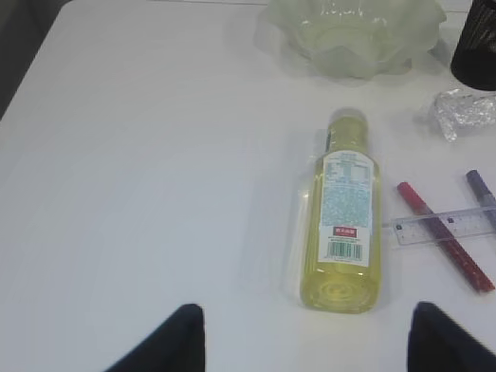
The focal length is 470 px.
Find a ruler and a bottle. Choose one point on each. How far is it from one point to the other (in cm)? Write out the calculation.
Ruler: pixel (465, 223), depth ~ 43.5 cm
Bottle: pixel (342, 268), depth ~ 34.1 cm
Gap in the image plane ~ 12.6 cm
Depth gap = 43.5 - 34.1 = 9.4 cm
Total distance = sqrt(gap in the image plane**2 + depth gap**2) = sqrt(12.6**2 + 9.4**2) = 15.7 cm
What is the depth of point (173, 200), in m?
0.450
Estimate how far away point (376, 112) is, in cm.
54.5
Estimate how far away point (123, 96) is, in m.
0.542
